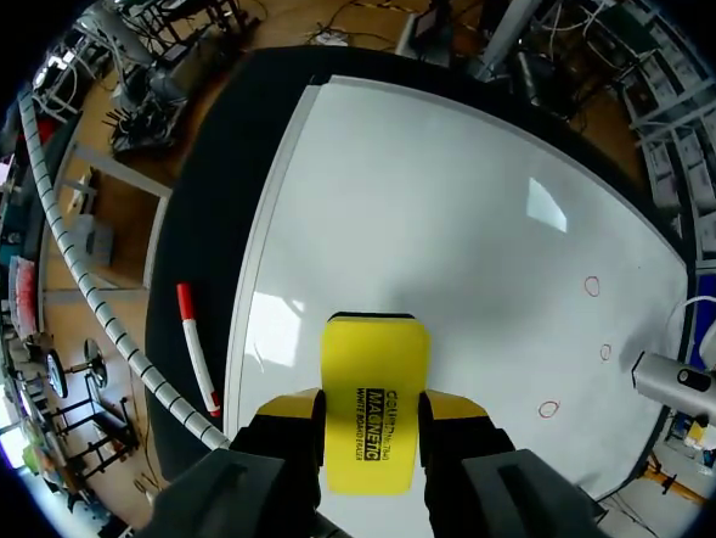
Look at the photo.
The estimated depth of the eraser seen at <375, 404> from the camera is 9.7 cm.
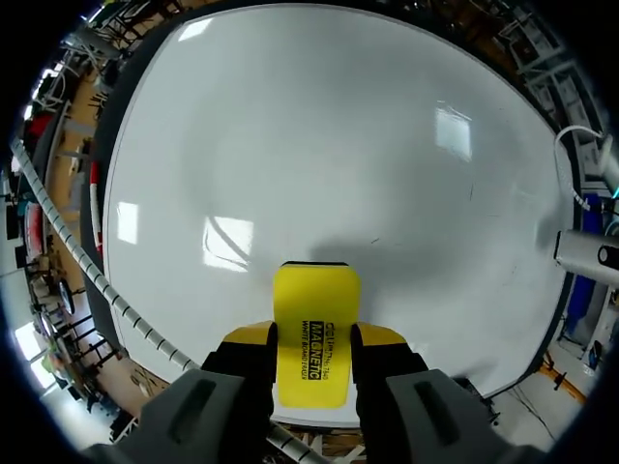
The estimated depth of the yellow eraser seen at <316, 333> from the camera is 9.9 cm.
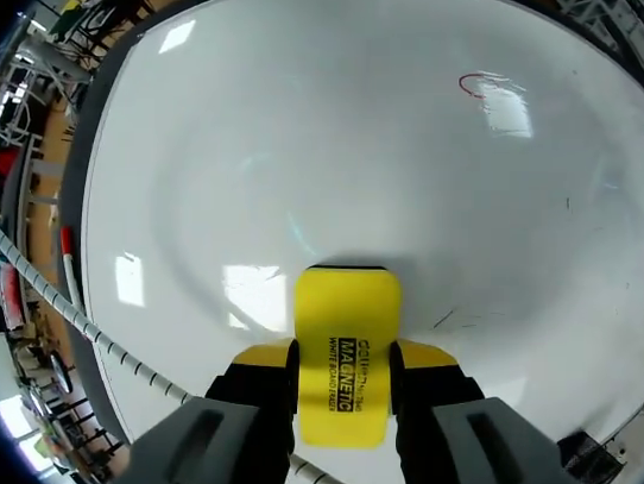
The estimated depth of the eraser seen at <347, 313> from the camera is 10.3 cm.
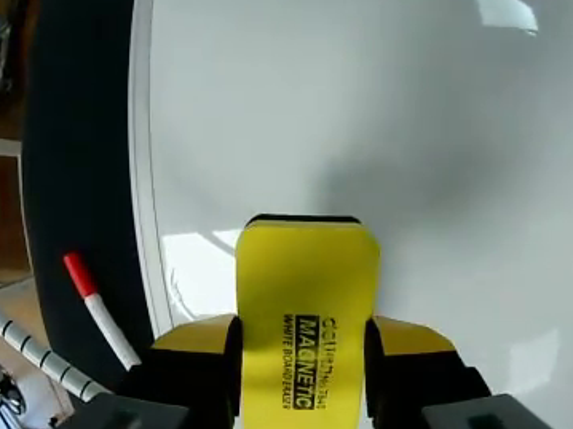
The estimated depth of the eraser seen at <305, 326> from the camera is 10.5 cm.
